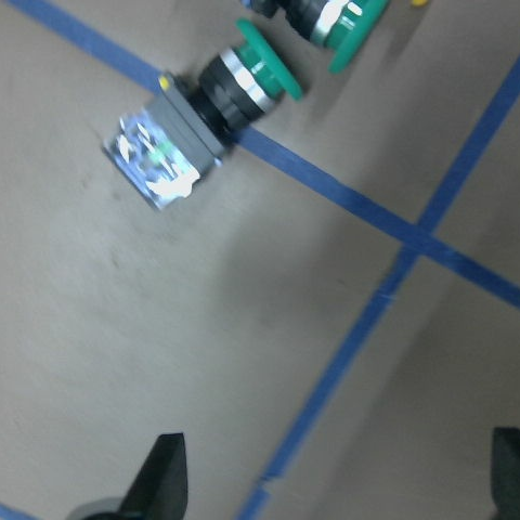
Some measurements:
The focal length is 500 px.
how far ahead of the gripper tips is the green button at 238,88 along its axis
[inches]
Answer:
The axial distance from the jaws to the green button at 238,88 is 2.6 in.
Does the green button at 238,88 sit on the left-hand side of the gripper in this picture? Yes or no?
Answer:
yes
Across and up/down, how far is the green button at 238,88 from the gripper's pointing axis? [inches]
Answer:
Aligning the claw with the green button at 238,88 in gripper coordinates takes 1.4 in left and 4.9 in up.
